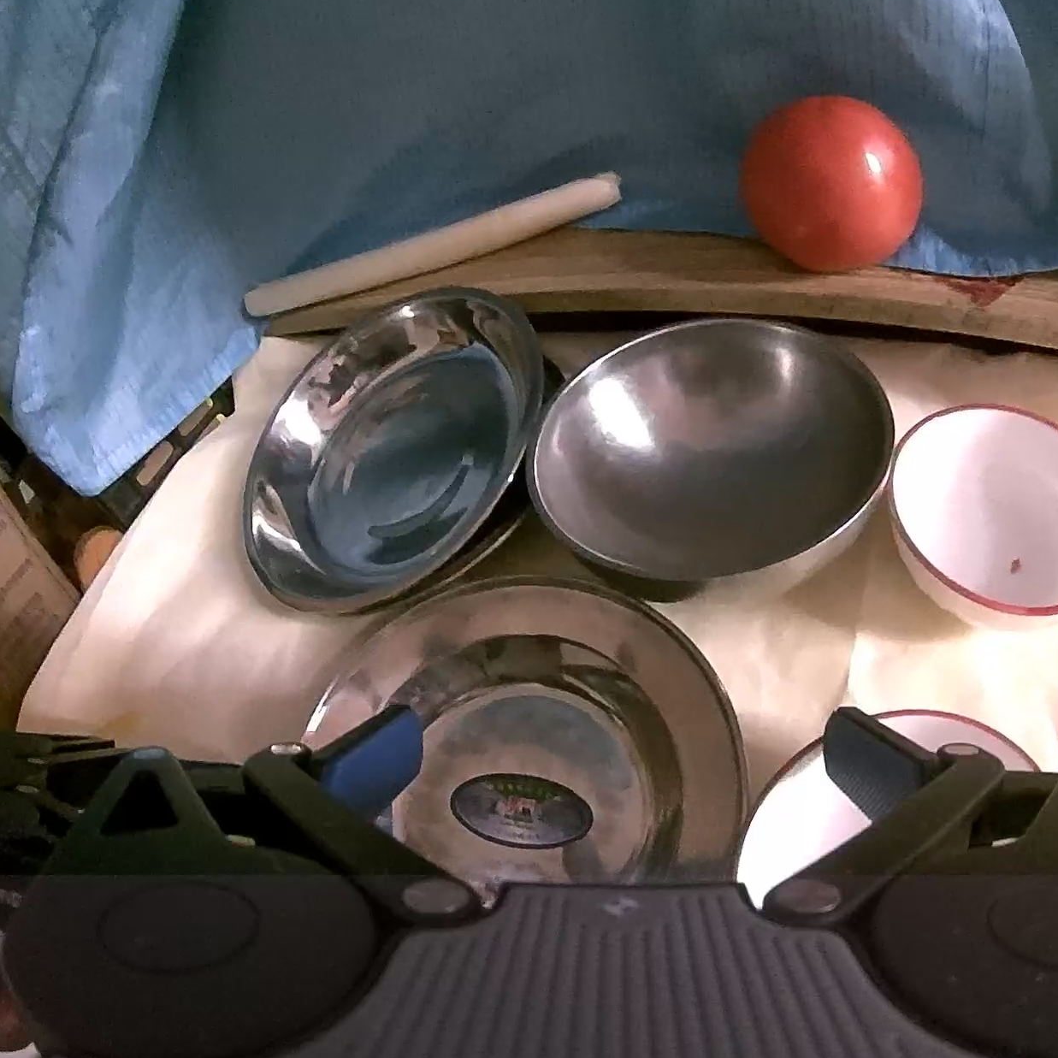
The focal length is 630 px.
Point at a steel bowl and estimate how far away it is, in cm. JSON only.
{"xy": [717, 453], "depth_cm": 22.2}
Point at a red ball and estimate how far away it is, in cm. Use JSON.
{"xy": [830, 183], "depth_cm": 17.5}
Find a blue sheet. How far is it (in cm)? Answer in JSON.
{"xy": [151, 140], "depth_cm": 20.6}
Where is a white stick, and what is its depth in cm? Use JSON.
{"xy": [517, 221], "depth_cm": 26.8}
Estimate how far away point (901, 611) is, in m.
0.185
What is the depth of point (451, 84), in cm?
22.9
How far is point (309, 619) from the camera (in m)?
0.243
